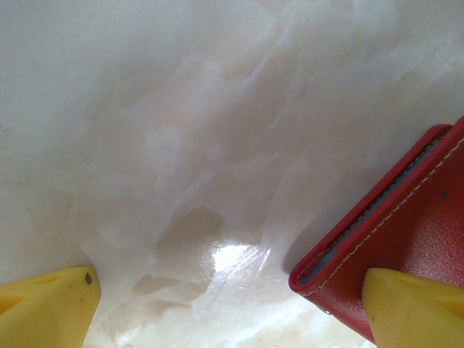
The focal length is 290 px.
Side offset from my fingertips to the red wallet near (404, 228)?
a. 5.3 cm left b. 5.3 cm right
b
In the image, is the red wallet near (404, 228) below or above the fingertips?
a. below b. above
b
